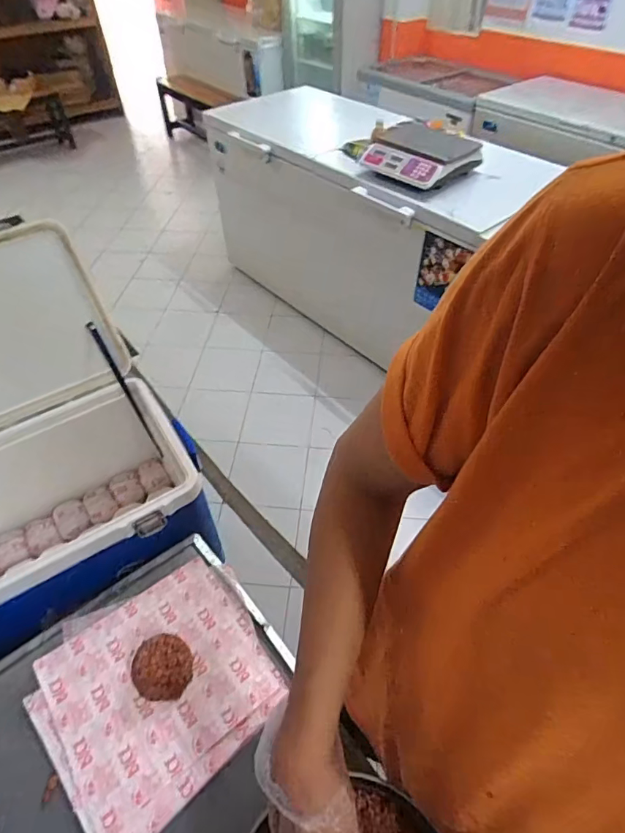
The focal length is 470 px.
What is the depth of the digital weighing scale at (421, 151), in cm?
168.8
